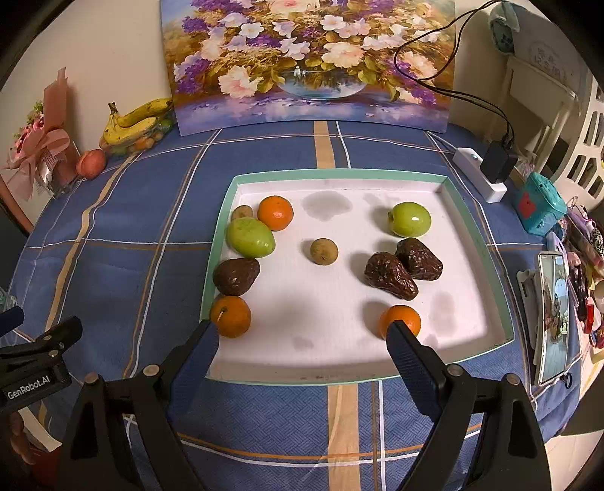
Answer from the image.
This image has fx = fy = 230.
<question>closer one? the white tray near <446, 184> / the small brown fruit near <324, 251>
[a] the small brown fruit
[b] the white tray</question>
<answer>[a]</answer>
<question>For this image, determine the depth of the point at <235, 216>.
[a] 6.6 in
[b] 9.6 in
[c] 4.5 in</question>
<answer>[b]</answer>
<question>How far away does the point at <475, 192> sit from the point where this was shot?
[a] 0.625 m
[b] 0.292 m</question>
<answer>[b]</answer>
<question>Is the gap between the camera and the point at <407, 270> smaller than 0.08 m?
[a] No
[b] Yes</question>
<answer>[a]</answer>
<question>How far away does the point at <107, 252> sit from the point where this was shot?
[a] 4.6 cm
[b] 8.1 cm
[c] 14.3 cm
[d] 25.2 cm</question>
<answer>[d]</answer>
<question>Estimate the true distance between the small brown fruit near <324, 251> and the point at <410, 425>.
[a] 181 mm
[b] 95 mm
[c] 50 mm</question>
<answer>[a]</answer>
